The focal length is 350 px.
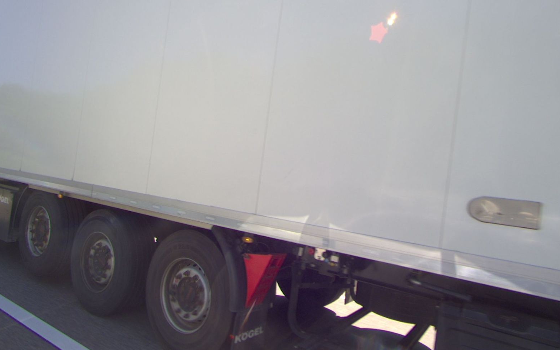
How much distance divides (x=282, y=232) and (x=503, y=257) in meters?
1.29

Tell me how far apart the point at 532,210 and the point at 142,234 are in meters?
3.15

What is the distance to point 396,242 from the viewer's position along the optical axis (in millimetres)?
1924

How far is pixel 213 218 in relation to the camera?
2.70m

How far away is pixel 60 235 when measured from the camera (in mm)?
4101

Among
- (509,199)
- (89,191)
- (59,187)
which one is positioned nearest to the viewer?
(509,199)

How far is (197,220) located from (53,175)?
2.20 metres

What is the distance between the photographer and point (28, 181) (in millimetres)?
4448

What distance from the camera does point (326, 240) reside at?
207 cm

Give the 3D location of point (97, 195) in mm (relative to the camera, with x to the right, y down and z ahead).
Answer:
(-1774, 193, 3569)

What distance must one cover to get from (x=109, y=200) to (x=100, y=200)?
0.44ft

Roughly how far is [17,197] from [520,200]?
212 inches

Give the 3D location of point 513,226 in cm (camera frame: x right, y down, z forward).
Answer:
(113, 24, 164)

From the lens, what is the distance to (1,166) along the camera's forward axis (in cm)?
485

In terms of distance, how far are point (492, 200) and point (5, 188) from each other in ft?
21.1

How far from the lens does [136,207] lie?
3202 millimetres

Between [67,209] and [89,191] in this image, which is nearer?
[89,191]

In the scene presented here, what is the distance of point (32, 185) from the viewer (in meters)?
4.36

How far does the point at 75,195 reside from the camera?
149 inches

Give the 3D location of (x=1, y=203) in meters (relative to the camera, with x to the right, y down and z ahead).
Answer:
(-3.63, 0.37, 4.86)

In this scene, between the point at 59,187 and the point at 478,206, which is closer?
the point at 478,206

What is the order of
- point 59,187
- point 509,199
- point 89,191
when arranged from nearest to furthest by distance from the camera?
point 509,199, point 89,191, point 59,187
